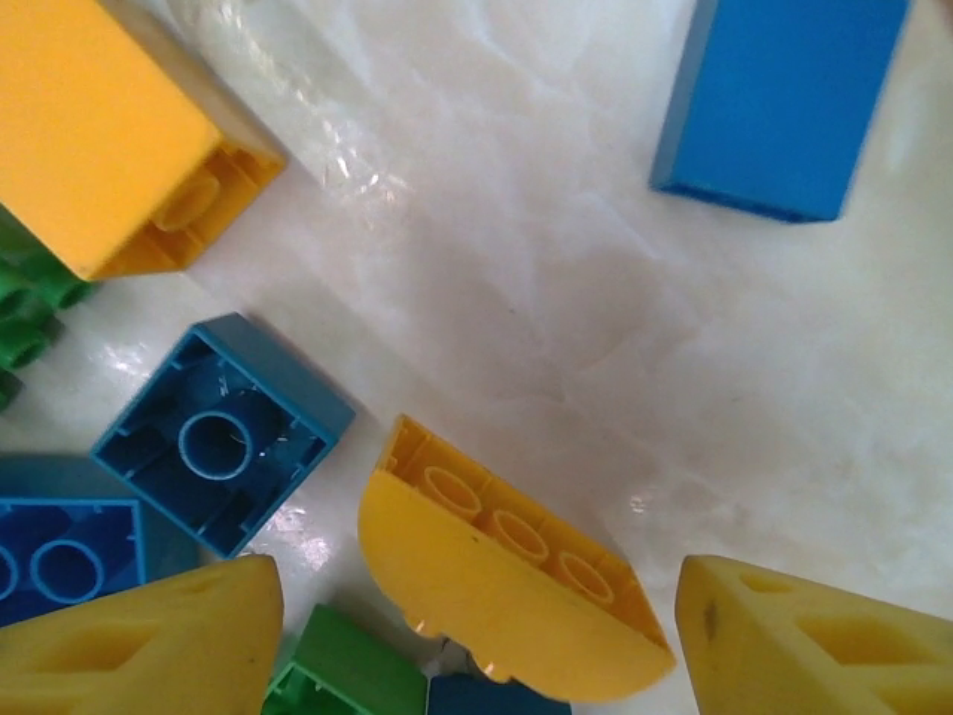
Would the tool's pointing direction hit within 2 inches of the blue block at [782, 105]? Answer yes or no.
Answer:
No
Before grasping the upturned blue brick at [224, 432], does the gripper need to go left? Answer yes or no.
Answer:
Yes
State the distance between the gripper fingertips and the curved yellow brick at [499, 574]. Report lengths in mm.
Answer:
8 millimetres
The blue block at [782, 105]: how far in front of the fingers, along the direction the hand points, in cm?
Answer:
4.0 centimetres
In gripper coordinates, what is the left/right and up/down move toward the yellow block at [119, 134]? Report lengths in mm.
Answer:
52 millimetres to the left, 66 millimetres up
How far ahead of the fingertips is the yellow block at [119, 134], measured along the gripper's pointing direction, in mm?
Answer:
21 millimetres
